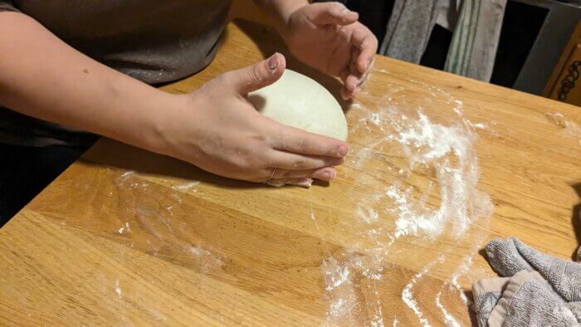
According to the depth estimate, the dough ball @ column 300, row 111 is sixty-two centimetres from the camera.
